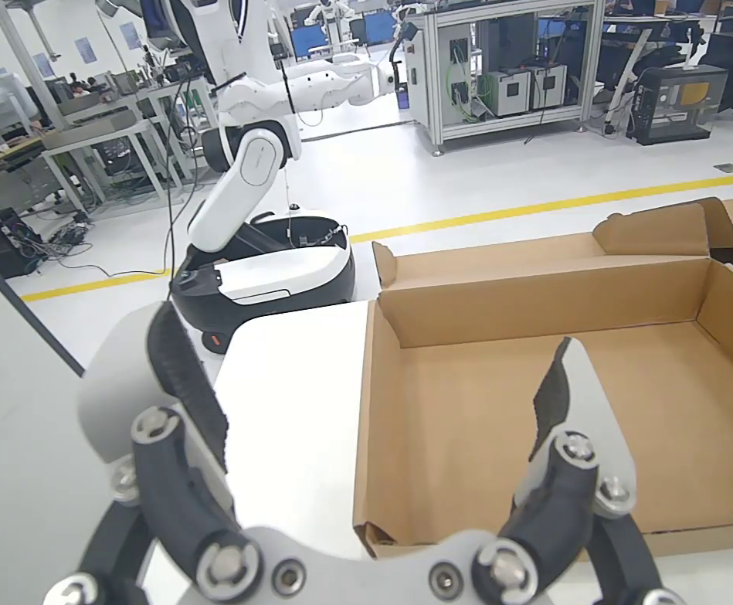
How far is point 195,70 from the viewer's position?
1.05 m

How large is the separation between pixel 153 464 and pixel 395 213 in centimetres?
234.7

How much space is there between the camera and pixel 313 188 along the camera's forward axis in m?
2.86

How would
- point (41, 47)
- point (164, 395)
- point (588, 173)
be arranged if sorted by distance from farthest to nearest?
1. point (41, 47)
2. point (588, 173)
3. point (164, 395)

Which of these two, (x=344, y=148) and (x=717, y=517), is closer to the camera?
(x=717, y=517)

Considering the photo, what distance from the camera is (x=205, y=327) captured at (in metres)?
1.39

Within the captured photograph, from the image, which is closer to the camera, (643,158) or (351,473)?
(351,473)

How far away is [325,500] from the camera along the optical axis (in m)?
0.29

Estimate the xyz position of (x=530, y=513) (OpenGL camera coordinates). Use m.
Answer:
(0.031, -0.040, -0.067)

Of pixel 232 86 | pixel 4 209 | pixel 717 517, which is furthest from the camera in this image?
pixel 4 209

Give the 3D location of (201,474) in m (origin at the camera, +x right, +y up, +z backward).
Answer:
(-0.037, -0.039, -0.080)

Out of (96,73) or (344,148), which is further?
(96,73)

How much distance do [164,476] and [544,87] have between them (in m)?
3.55

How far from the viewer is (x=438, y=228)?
2108 millimetres

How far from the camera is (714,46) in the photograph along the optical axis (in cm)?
252.8

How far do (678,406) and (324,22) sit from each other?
5.13 m

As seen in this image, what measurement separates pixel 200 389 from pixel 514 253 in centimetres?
54.7

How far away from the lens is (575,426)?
0.09 metres

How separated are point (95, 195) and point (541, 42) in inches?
172.38

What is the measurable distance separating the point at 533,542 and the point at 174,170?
3919mm

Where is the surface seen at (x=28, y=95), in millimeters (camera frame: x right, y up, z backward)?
(-3058, 1883, -3180)

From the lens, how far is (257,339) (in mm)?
446

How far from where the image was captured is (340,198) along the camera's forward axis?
8.646 feet
